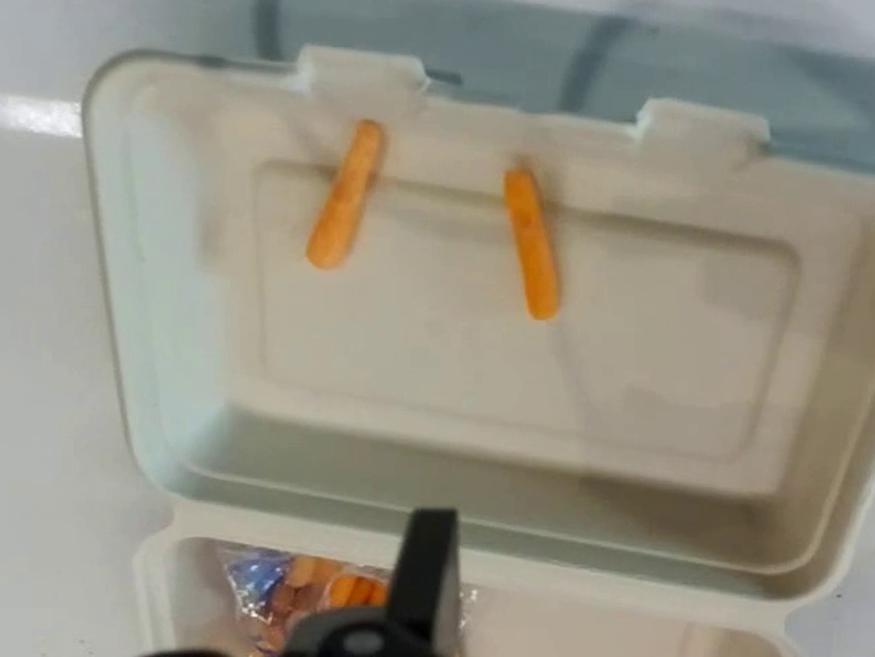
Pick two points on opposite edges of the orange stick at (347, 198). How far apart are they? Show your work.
Real size: about 4.4 cm
Edges: (319, 267), (379, 125)
Size in pixels = sqrt((379 - 319)^2 + (267 - 125)^2) = 154 px
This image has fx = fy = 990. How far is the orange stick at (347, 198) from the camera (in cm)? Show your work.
Depth = focal length * real size / size in pixels = 990 * 4.4 / 154 = 28.3 cm
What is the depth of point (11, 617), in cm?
44.1
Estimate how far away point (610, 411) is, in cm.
31.8
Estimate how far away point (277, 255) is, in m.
0.301
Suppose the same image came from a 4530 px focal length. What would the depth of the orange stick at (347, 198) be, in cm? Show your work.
Depth = focal length * real size / size in pixels = 4530 * 4.4 / 154 = 129.4 cm
